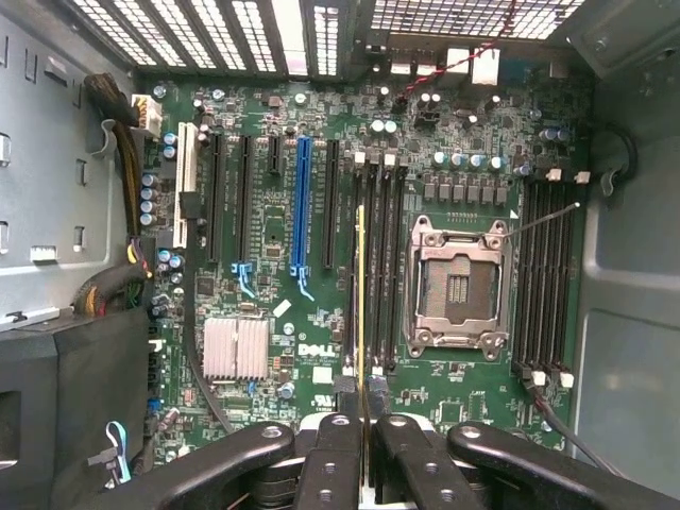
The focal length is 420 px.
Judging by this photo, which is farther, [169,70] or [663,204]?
[169,70]

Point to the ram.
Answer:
(361,299)

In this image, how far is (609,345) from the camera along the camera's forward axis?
0.275 metres

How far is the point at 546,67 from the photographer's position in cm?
28.7

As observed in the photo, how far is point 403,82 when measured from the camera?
0.295m

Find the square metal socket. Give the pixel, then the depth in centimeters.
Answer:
(457,287), 30.2 centimeters

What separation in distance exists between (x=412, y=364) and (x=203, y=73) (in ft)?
0.844

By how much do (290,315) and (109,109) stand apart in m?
0.172

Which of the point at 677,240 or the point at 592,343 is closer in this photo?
the point at 677,240

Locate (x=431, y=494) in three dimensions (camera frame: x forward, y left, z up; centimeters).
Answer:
(7.5, -1.7, -4.2)

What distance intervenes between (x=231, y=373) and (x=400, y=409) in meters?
0.126

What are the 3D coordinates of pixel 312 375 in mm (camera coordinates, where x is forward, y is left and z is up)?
(306, 19, -84)

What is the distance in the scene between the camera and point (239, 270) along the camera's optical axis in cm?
29.1

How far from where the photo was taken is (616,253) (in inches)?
10.91

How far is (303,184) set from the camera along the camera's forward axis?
0.965ft

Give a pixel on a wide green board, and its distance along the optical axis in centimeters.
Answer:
(265,228), 30.1 centimeters

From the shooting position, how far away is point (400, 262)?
0.302 m

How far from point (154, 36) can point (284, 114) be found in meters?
0.093

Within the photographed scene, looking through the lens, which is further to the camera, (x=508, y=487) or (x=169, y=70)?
(x=169, y=70)

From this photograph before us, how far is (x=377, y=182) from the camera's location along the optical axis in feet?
0.981
